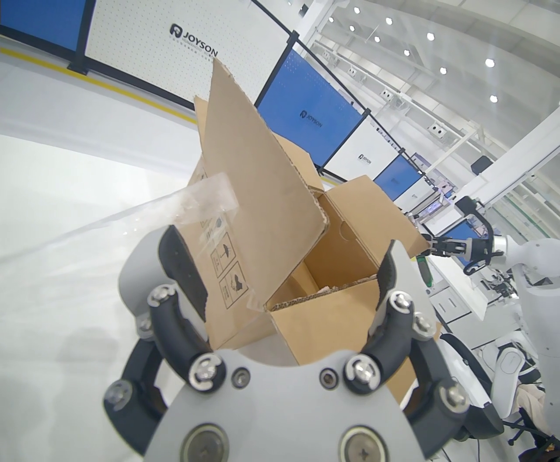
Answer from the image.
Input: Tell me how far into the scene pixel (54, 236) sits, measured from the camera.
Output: 257 mm
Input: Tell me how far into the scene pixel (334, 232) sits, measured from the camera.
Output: 473 mm
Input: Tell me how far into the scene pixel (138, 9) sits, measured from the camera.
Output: 1386 mm
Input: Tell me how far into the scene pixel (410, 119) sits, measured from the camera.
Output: 5474 mm
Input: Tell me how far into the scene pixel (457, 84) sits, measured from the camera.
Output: 5072 mm
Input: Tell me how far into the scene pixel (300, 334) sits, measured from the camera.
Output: 180 mm
